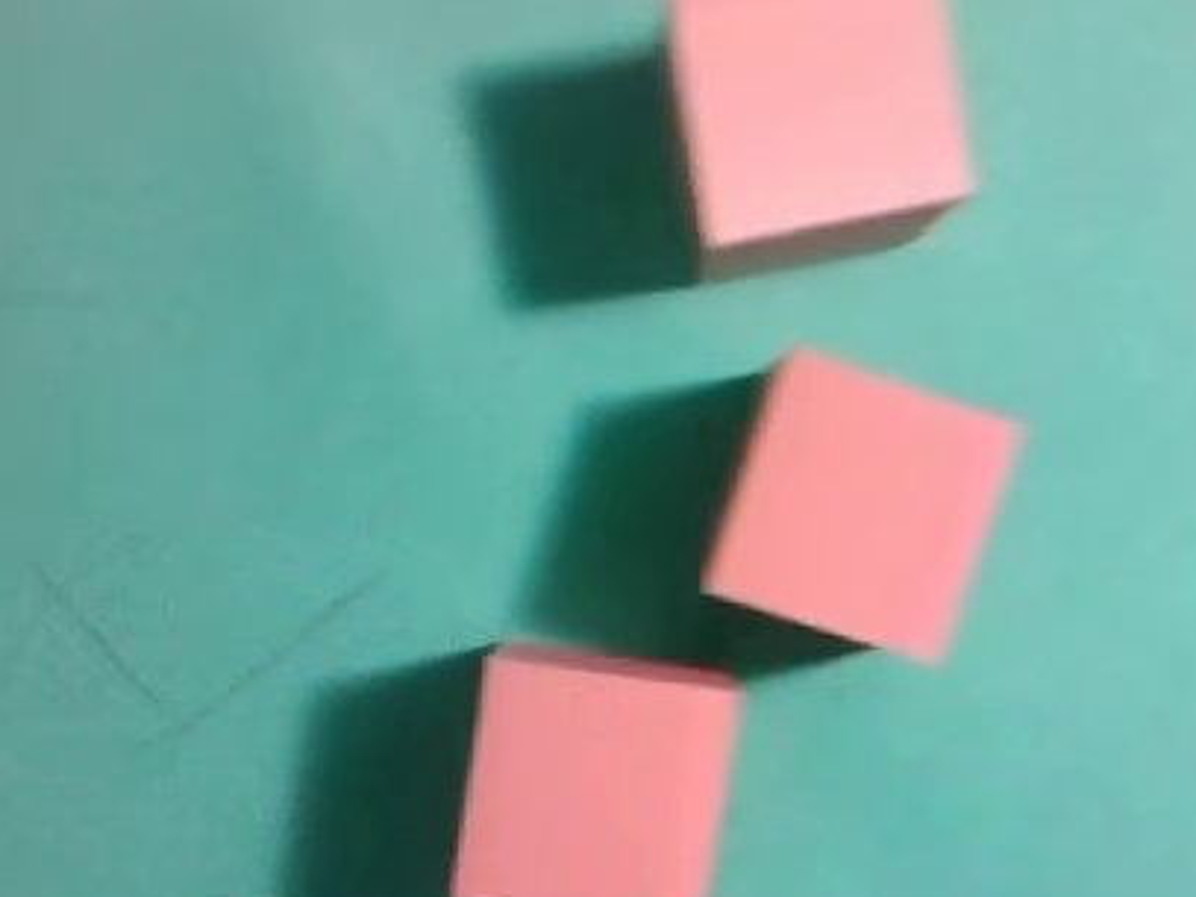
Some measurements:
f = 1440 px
I need the width of the tilted cube at (862, 501).
approximately 30 mm
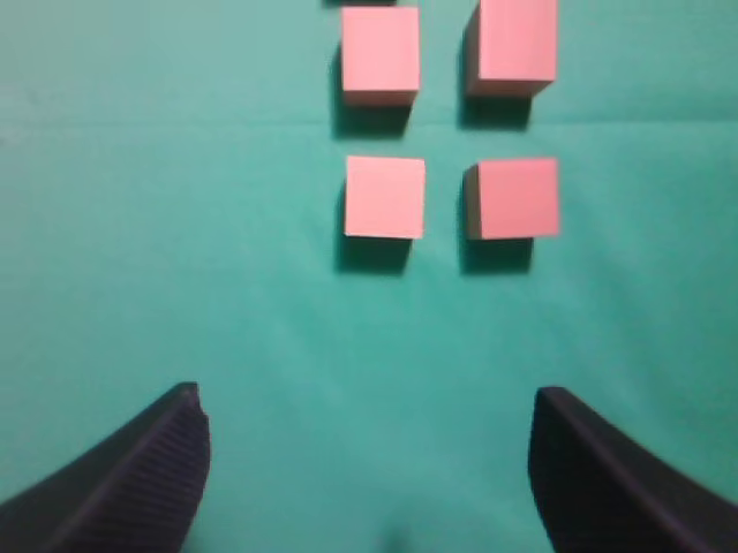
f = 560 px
I need the width of the cubes at (383, 196).
approximately 30 mm
